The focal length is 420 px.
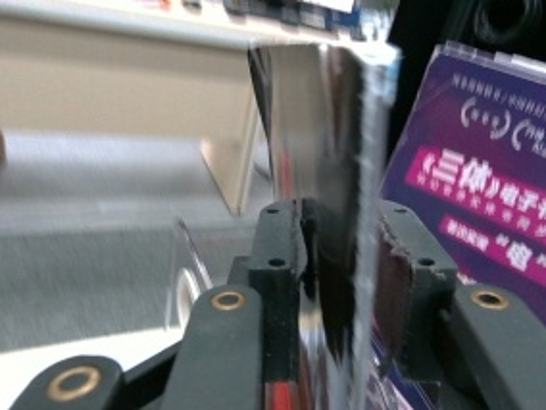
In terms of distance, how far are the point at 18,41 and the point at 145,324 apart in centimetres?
85.9

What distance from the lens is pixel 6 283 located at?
124.3cm

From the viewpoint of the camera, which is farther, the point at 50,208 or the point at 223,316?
the point at 50,208

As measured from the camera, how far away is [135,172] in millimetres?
1954

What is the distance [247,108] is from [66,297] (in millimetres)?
854

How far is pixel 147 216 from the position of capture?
167.1 cm

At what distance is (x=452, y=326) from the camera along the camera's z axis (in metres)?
0.07

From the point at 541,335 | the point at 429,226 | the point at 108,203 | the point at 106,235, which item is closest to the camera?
the point at 541,335

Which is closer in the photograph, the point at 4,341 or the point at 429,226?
the point at 429,226

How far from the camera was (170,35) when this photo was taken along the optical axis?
4.259 feet

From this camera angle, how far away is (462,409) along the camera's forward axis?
0.07 m

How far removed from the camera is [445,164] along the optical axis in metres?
0.24

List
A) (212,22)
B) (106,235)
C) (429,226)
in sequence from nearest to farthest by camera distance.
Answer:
(429,226) → (212,22) → (106,235)

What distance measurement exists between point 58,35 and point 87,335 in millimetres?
836

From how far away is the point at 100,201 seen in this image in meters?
1.70

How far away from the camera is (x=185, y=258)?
226 mm

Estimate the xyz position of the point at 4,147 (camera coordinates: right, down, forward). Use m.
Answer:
(-1.113, -0.241, 1.799)

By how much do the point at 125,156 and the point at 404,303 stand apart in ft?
6.96

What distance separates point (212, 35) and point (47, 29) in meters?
0.46

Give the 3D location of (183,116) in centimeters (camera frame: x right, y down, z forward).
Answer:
(-30.8, -30.8, 147.3)

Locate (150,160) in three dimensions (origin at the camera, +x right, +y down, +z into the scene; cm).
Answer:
(-59.0, -21.6, 207.2)

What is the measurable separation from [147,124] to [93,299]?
592 mm

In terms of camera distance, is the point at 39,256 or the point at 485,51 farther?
the point at 39,256
